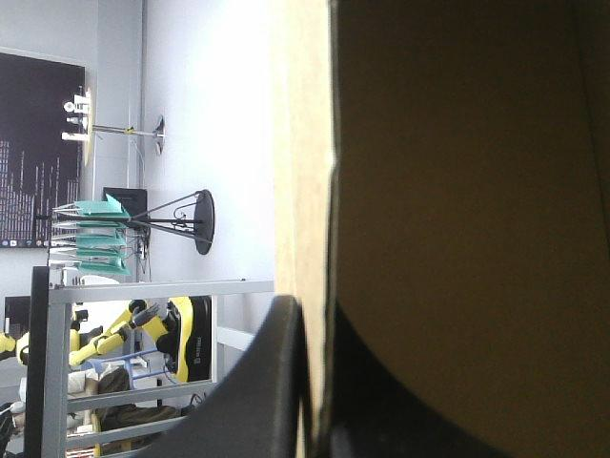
- I need to know: is point (289, 337) over 23 centimeters from the camera?
= No.
- I need to know: is point (324, 388) over 10 centimeters from the camera?
= No.
- I need to know: is point (235, 401) over 11 centimeters from the camera?
= No.
- I need to know: is point (16, 39) over 200 centimeters from the camera?
= Yes.
- I need to know: is point (32, 334) over 200 centimeters from the camera?
= No.
- I need to know: is point (330, 360) over 4.6 centimeters from the camera?
= Yes.
- Does the gap between the lens and point (196, 356) exceed 700 centimeters?
= No.
- Say how far point (289, 337) is from point (324, 388). Measure in cm. Just the number.
= 1.9
